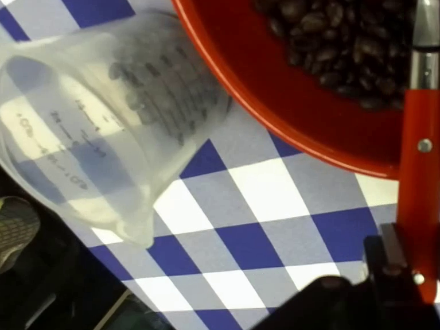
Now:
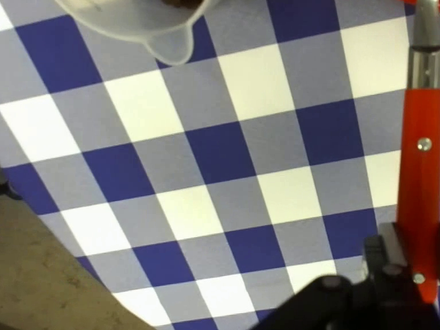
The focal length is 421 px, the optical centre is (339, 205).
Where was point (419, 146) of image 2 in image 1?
moved
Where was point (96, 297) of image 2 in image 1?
hidden
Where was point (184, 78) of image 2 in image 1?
[203, 186]
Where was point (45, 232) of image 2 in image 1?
hidden
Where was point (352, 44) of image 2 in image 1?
hidden
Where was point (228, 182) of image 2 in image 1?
[261, 270]
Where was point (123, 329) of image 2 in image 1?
hidden
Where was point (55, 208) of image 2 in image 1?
[131, 277]
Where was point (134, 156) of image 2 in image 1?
[179, 244]
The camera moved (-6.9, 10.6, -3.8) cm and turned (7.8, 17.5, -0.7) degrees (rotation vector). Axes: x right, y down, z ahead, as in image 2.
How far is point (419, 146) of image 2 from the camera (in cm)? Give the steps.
In image 1: it moved, so can't triangulate
Depth by eye ≈ 15.4 cm
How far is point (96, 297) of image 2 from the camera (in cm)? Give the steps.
In image 1: hidden, so can't triangulate
Depth by eye ≈ 131.6 cm
